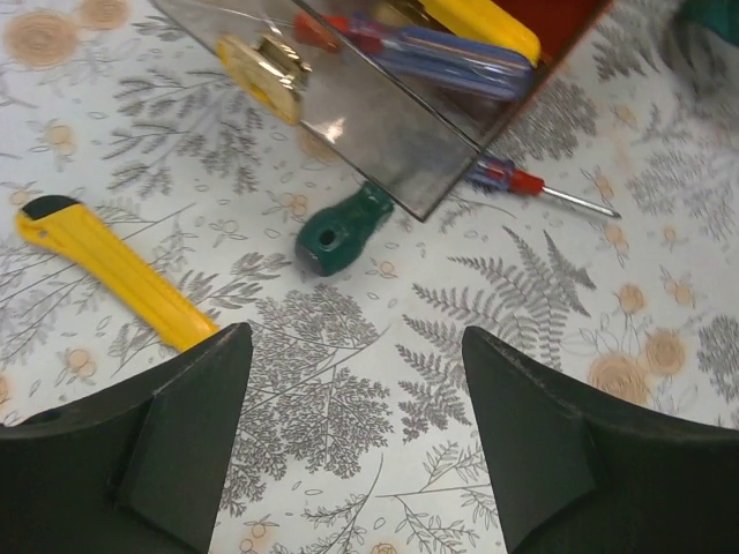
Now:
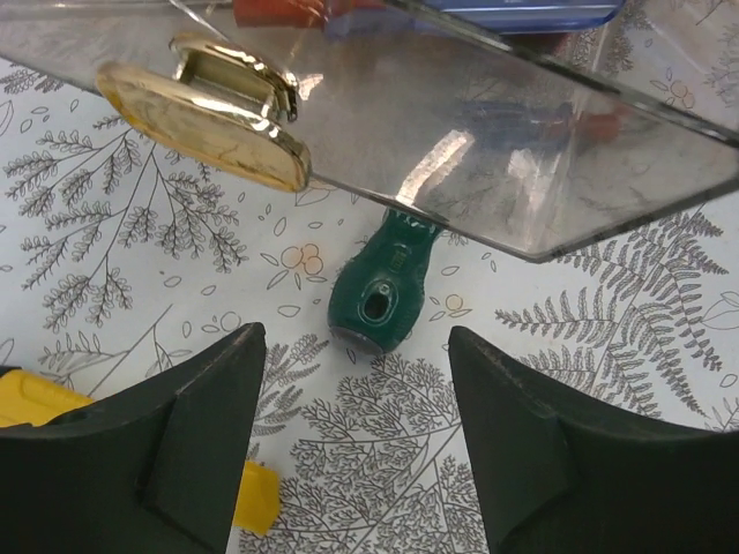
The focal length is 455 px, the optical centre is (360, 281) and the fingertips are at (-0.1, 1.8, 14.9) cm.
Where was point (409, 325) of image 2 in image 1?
[346, 263]
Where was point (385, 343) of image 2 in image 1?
[326, 267]
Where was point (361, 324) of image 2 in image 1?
[315, 246]
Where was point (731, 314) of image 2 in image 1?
[582, 345]
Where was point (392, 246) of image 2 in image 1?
[353, 207]
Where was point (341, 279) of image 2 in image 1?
[312, 217]
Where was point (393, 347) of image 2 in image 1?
[331, 274]
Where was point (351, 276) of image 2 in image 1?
[319, 217]
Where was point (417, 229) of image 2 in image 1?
[374, 202]
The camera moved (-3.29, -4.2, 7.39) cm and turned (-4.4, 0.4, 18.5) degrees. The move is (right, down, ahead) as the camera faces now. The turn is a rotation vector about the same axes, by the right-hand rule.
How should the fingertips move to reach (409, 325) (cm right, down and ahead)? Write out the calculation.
Match in image 1: (346, 263)
Lens distortion: small
Corrected for the turn = (346, 263) rotated by (4.4, -0.4, -18.5) degrees = (332, 234)
Parallax in y = 234 − 325 = -91 px
Pixels from centre = 234 − 281 = -47 px
Depth = (focal length × move down − pixels from centre × move ahead) ÷ parallax = (455 × (-4.2) − (-47) × 7.39) ÷ (-91) = (-1911 − (-347.33)) ÷ (-91) = -1563.67 ÷ (-91) = 17.2 cm
Right of the camera = (x − centre x) × depth ÷ focal length = (409 − 360) × 17.2 ÷ 455 = 1.9 cm
Down from the camera = (y − centre y) × depth ÷ focal length = (325 − 281) × 17.2 ÷ 455 = 1.7 cm
Offset = (right, down, depth) − fingertips = (1.9, 1.7, 17.2) − (-0.1, 1.8, 14.9) = (2.0, -0.1, 2.3) cm
Between the fingers? no
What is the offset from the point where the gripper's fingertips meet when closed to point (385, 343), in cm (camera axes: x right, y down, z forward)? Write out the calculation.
Match in image 1: (326, 267)
Lens distortion: small
Corrected for the turn = (326, 267) rotated by (4.4, -0.4, -18.5) degrees = (314, 245)
Parallax in y = 245 − 343 = -98 px
Pixels from centre = 245 − 281 = -36 px
Depth = (focal length × move down − pixels from centre × move ahead) ÷ parallax = (455 × (-4.2) − (-36) × 7.39) ÷ (-98) = (-1911 − (-266.04)) ÷ (-98) = -1644.96 ÷ (-98) = 16.8 cm
Right of the camera = (x − centre x) × depth ÷ focal length = (385 − 360) × 16.8 ÷ 455 = 0.9 cm
Down from the camera = (y − centre y) × depth ÷ focal length = (343 − 281) × 16.8 ÷ 455 = 2.3 cm
Offset = (right, down, depth) − fingertips = (0.9, 2.3, 16.8) − (-0.1, 1.8, 14.9) = (1.0, 0.5, 1.9) cm
Between the fingers? maybe
